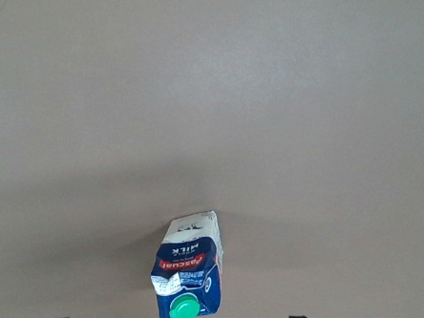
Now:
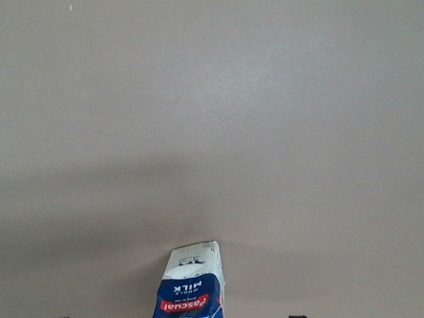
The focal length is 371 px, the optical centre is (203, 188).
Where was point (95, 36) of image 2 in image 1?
[95, 14]
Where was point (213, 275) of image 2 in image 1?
[209, 238]
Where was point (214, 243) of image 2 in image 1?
[212, 212]
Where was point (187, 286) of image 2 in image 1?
[185, 249]
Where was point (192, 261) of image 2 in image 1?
[190, 227]
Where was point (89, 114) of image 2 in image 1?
[90, 89]
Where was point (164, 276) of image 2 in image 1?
[164, 241]
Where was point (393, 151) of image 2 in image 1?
[385, 121]
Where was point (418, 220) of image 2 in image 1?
[411, 189]
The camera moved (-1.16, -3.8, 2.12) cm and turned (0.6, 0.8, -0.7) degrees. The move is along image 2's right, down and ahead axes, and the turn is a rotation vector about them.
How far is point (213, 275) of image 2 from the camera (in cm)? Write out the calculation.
Match in image 1: (209, 238)
Lens distortion: small
Without the rotation = (209, 238) rotated by (-0.6, -0.8, 0.7) degrees = (203, 242)
Shift in y = 242 - 275 = -33 px
Pixels from centre = 242 - 188 = 54 px
Depth = (focal length * move down - pixels from centre * move ahead) / shift = (371 * (-3.8) - 54 * 2.12) / (-33) = (-1409.8 - 114.48) / (-33) = -1524.28 / (-33) = 46.2 cm
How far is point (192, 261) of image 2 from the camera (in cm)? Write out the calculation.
Match in image 1: (190, 227)
Lens distortion: small
Without the rotation = (190, 227) rotated by (-0.6, -0.8, 0.7) degrees = (184, 231)
Shift in y = 231 - 261 = -30 px
Pixels from centre = 231 - 188 = 43 px
Depth = (focal length * move down - pixels from centre * move ahead) / shift = (371 * (-3.8) - 43 * 2.12) / (-30) = (-1409.8 - 91.16) / (-30) = -1500.96 / (-30) = 50.0 cm
